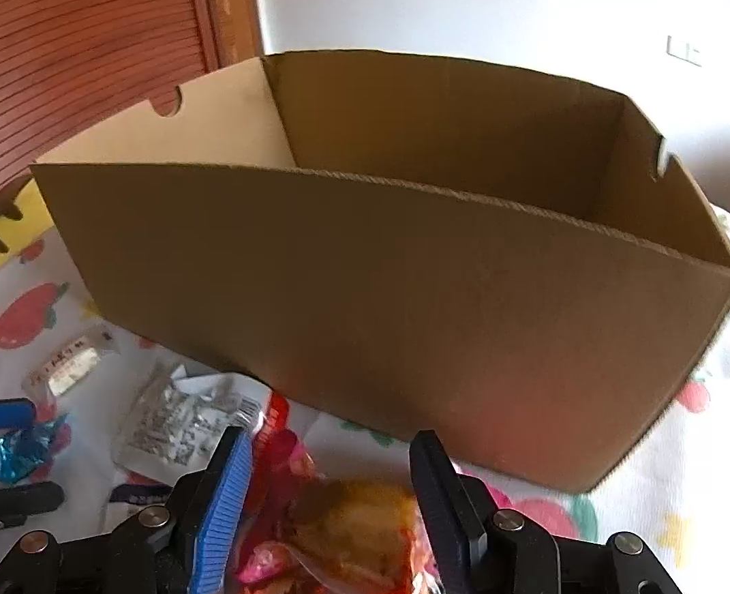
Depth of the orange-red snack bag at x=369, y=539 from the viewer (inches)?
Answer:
I'd estimate 4.6 in.
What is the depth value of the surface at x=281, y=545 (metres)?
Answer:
It's about 0.122 m away.
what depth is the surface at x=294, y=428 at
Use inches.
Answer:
The camera is 7.3 in from the surface at x=294, y=428.
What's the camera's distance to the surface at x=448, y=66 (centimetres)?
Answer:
It's roughly 27.5 cm from the lens.
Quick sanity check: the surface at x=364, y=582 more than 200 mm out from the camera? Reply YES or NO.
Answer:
NO
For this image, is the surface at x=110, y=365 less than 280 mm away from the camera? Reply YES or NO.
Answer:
YES
